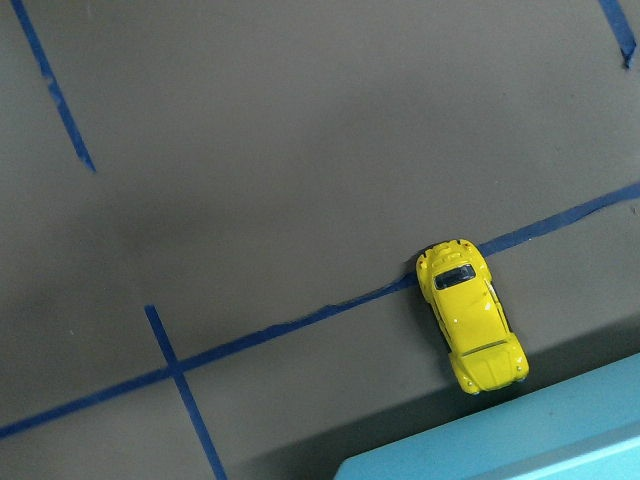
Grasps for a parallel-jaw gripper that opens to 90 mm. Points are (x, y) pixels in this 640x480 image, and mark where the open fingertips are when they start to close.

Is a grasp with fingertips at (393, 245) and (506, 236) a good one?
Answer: No

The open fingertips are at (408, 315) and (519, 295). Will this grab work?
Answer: Yes

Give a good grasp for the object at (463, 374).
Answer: [[421, 328], [513, 297]]

